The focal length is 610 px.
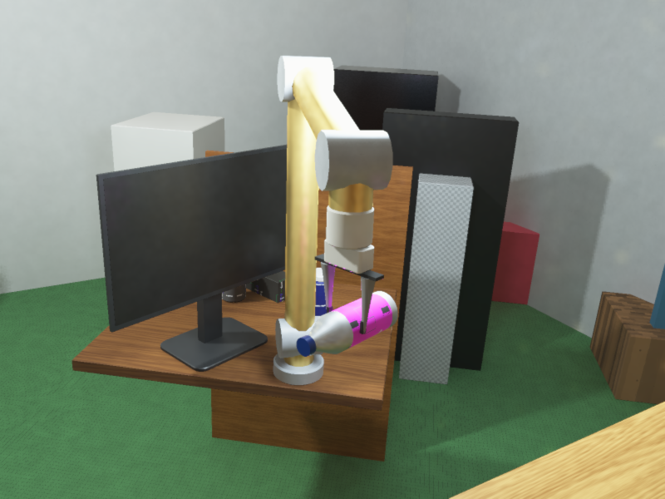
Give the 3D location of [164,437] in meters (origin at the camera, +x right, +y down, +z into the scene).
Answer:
(-0.709, 0.790, 2.588)

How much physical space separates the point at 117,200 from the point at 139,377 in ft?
1.426

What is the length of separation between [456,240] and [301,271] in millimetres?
1652

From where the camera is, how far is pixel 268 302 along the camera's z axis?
5.682 ft

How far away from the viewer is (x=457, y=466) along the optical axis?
2507mm

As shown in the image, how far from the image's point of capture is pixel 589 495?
0.587 m

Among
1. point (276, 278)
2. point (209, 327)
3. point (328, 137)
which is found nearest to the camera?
point (328, 137)

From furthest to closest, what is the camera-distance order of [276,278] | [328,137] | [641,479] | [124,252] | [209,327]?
[276,278]
[209,327]
[124,252]
[328,137]
[641,479]

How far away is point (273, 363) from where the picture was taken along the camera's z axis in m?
1.371

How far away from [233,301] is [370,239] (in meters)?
0.867

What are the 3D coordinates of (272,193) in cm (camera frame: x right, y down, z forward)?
(-14.7, -13.7, 150.2)

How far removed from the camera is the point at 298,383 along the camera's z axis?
4.400 ft

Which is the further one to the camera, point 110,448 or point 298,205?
point 110,448

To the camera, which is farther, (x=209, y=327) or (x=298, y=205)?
(x=209, y=327)

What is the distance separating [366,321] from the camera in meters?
0.959

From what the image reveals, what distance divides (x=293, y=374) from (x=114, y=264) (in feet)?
1.440

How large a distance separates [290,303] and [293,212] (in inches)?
7.94

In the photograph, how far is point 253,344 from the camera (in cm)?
148.5

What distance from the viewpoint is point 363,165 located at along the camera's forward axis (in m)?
0.865

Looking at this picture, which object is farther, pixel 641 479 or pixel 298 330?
pixel 298 330

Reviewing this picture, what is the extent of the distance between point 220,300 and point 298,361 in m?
0.266

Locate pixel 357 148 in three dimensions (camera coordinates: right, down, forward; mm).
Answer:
(34, -142, 863)

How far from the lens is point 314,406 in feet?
8.104
